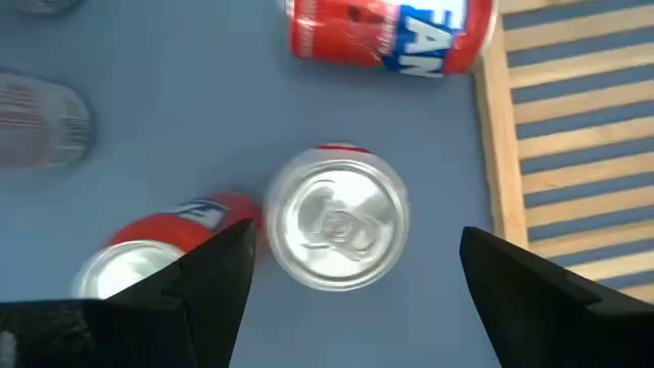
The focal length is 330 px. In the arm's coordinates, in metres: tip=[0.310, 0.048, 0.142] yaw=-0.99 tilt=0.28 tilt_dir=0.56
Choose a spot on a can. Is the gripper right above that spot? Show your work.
Can: pixel (414, 37)
Spot straight below the gripper: (342, 196)
Error right in the image ≈ 0.029 m
Error up in the image ≈ 0.085 m
Image right, in the arm's axes = (cos(yaw), sin(yaw)) = (cos(-0.99), sin(-0.99)) = (0.549, -0.836)
Image up, in the arm's axes = (-sin(yaw), cos(yaw)) = (0.836, 0.549)
Move = error right × image right + error up × image up = 0.029 × (0.549, -0.836) + 0.085 × (0.836, 0.549) = (0.087, 0.022) m
Goal = tip + move = (0.310, 0.048) + (0.087, 0.022) = (0.397, 0.070) m
Distance to move = √(0.087² + 0.022²) = 0.090 m
Lined up (within 0.02 m)? 0.090 ≥ 0.02, so no
